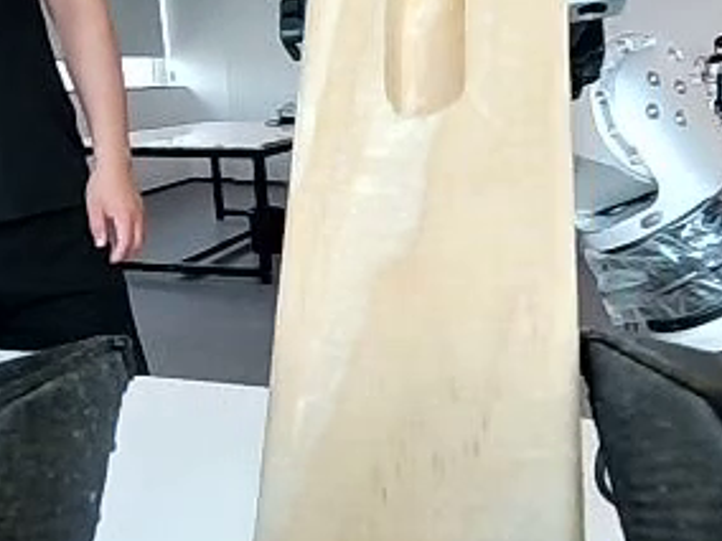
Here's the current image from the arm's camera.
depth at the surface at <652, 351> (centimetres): 8.4
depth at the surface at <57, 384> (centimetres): 7.8
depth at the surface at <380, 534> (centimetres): 8.8
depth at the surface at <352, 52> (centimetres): 10.7
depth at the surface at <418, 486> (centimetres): 8.6
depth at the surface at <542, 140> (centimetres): 10.1
